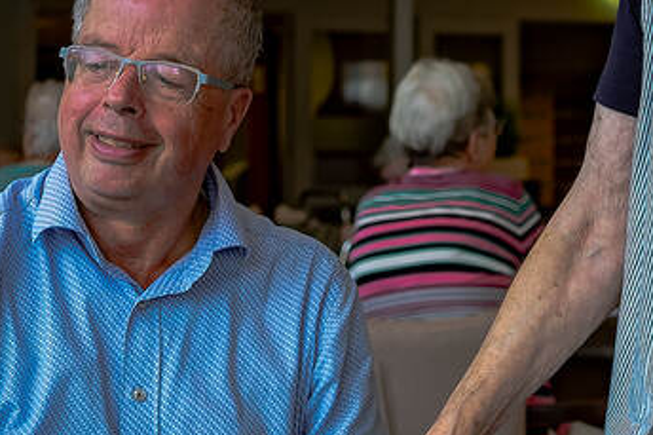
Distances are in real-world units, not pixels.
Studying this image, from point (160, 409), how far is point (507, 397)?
480 mm

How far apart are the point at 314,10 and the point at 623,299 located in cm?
1222

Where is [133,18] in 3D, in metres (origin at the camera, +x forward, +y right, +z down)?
(2.00, -0.23, -0.23)

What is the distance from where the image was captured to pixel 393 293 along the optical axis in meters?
3.99

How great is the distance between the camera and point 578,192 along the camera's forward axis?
1730 millimetres

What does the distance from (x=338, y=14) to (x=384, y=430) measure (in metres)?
11.9

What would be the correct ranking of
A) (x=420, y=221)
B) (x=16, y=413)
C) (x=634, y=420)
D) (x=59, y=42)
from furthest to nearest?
(x=59, y=42), (x=420, y=221), (x=16, y=413), (x=634, y=420)

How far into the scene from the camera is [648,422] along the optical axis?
61.8 inches

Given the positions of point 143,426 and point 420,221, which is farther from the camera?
point 420,221

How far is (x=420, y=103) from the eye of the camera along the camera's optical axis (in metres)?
4.40

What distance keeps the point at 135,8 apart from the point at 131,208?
23cm

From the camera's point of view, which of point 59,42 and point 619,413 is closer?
point 619,413

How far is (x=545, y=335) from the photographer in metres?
1.68

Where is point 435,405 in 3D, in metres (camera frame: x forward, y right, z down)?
(3.34, 0.21, 0.36)

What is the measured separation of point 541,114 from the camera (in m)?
14.9

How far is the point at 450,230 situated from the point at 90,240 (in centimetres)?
211

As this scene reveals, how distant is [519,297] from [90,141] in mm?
564

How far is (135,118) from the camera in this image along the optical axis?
1969 millimetres

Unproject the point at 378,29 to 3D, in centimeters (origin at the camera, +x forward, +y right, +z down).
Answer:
(1401, 43, -154)

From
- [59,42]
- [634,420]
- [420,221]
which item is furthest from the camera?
[59,42]

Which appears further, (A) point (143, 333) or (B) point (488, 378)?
(A) point (143, 333)

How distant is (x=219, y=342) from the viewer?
6.55 ft

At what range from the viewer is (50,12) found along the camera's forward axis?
16.3m
